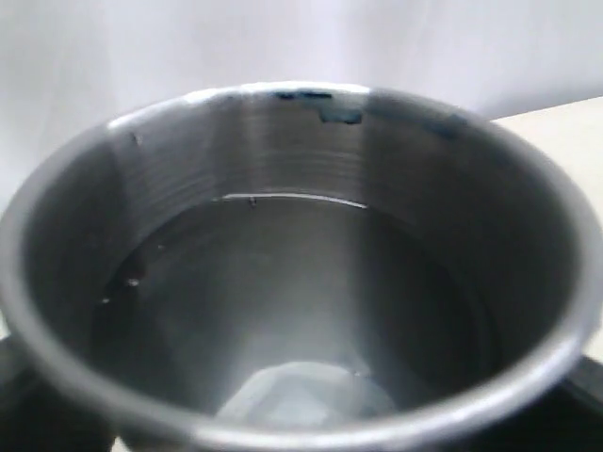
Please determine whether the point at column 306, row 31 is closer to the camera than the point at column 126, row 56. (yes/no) No.
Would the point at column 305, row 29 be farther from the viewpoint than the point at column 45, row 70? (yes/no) Yes.
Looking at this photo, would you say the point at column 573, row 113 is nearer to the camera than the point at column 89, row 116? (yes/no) No.
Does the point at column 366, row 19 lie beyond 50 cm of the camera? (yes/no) No.
